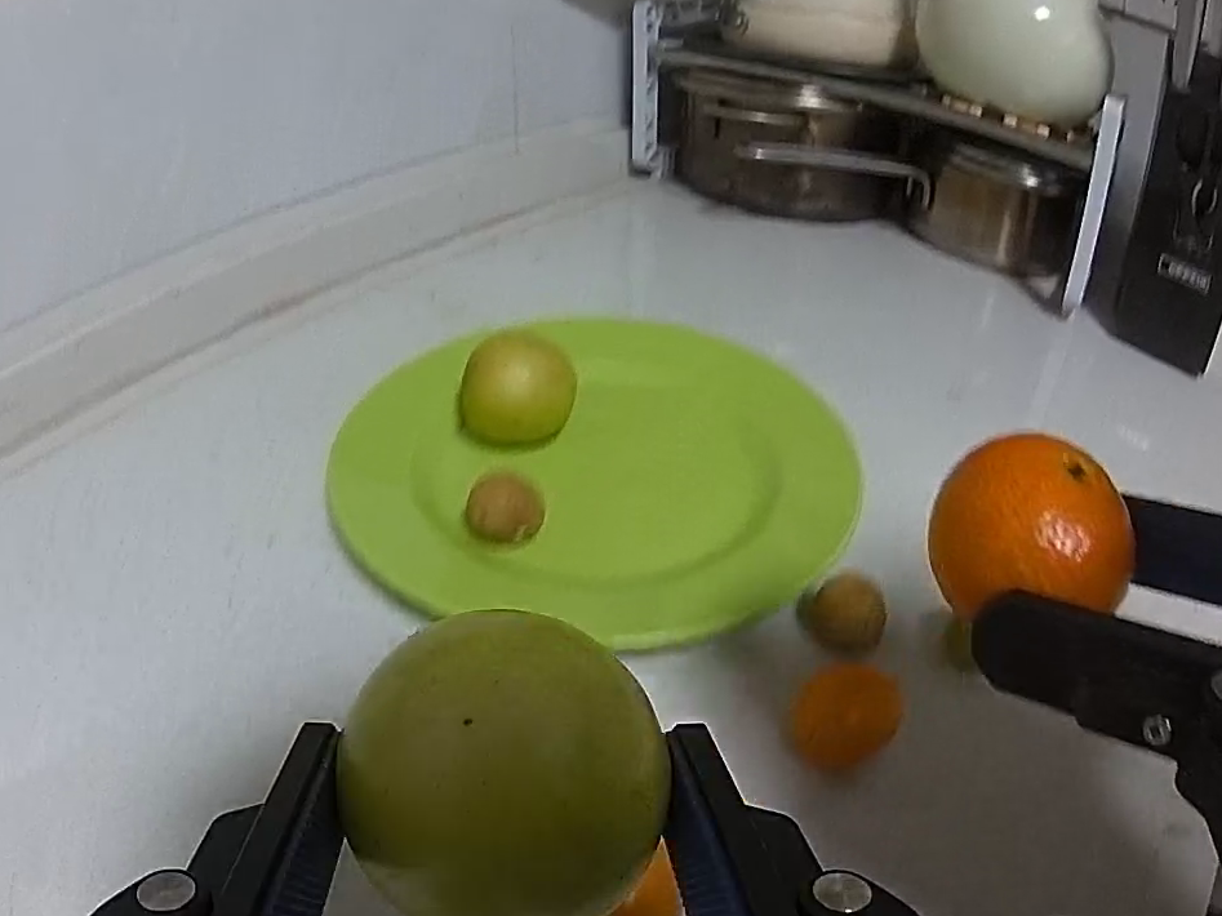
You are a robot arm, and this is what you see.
Input: In the frame, which way do you look from the small brown round fruit seen at <507, 510> to find the big round green fruit seen at <500, 755>: down or up?
Output: down
Input: does moving the small brown round fruit seen at <507, 510> to the big round green fruit seen at <500, 755> mean bringing it closer to the camera or farther from the camera?
Output: closer
Input: Compared with the big round green fruit seen at <500, 755>, is the round lime-green plastic plate seen at <701, 487> on the right or the left in the picture?
Output: right
